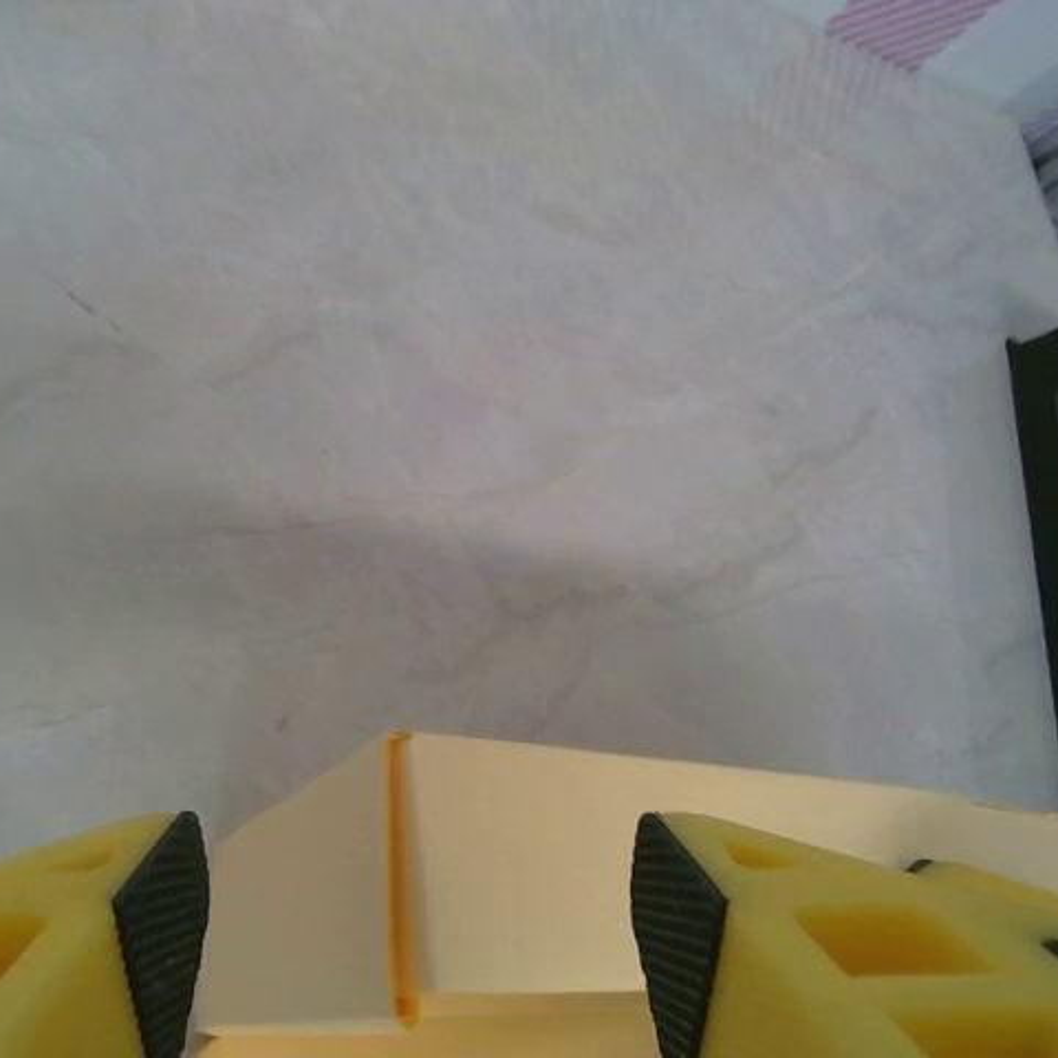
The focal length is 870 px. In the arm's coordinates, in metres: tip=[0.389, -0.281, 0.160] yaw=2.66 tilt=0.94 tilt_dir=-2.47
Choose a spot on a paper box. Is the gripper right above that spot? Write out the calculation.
Paper box: pixel (430, 902)
Going straight down, the gripper lands at: (136, 869)
Error right in the picture ~ 0.021 m
Error up in the picture ~ -0.005 m
Picture right, in the arm's axes = (cos(yaw), sin(yaw)) = (cos(2.66), sin(2.66)) = (-0.886, 0.463)
Picture up, in the arm's axes = (-sin(yaw), cos(yaw)) = (-0.463, -0.886)
Move = error right * picture right + error up * picture up = 0.021 * (-0.886, 0.463) + (-0.005) * (-0.463, -0.886) = (-0.016, 0.014) m
Goal = tip + move = (0.389, -0.281) + (-0.016, 0.014) = (0.373, -0.267) m
Length of the move = sqrt((-0.016)**2 + 0.014**2) = 0.021 m
Lined up (within 0.02 m)? 0.021 >= 0.02, so no
